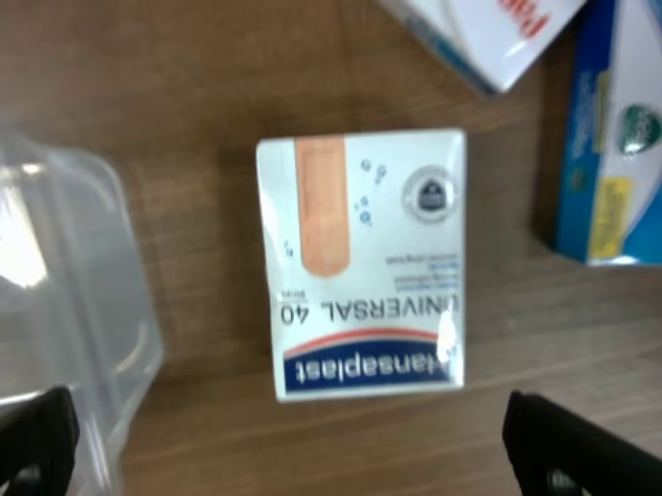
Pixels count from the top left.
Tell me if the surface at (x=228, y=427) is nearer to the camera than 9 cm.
no
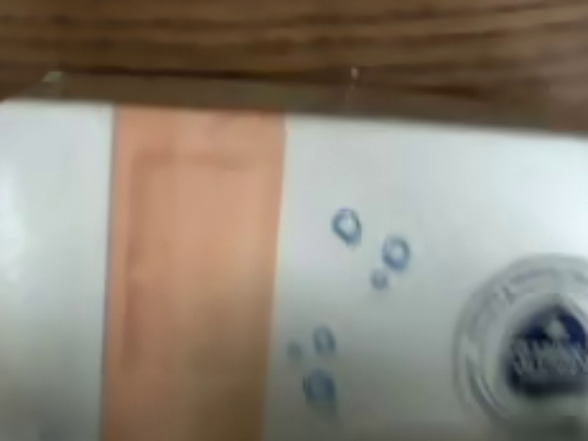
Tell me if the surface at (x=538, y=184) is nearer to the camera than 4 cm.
no
